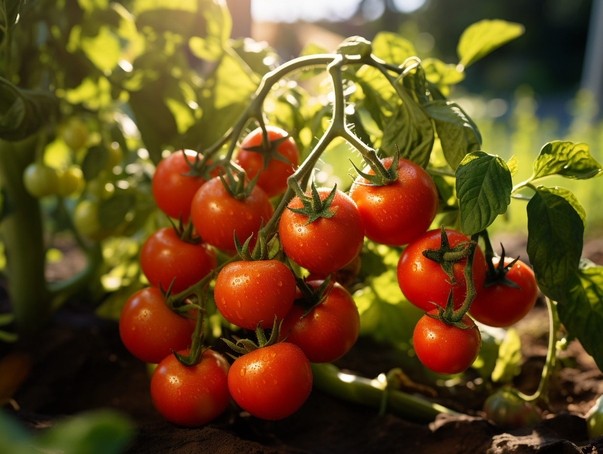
distance the ripe red tomato at column 432, row 275 and the tomato leaf at column 555, row 238
=> 3.4 inches
distance the unripe green tomato at column 510, row 409 and the spot at pixel column 551, row 203
=> 7.1 inches
distance the spot at pixel column 254, row 288 and the spot at pixel column 163, row 238
=> 4.4 inches
What's the distance from my viewpoint to the unripe green tomato at column 510, row 409?
=> 19.5 inches
Give me the range from the camera to the tomato leaf at column 555, row 238.
=> 15.7 inches
Please identify which of the ripe red tomato at column 432, row 275 and the spot at pixel column 163, row 238 is nearest the camera.
=> the ripe red tomato at column 432, row 275
At what distance from the camera does the spot at pixel column 551, row 203 appear?
=> 15.9 inches
Range to the spot at pixel column 263, row 266?
=> 14.5 inches
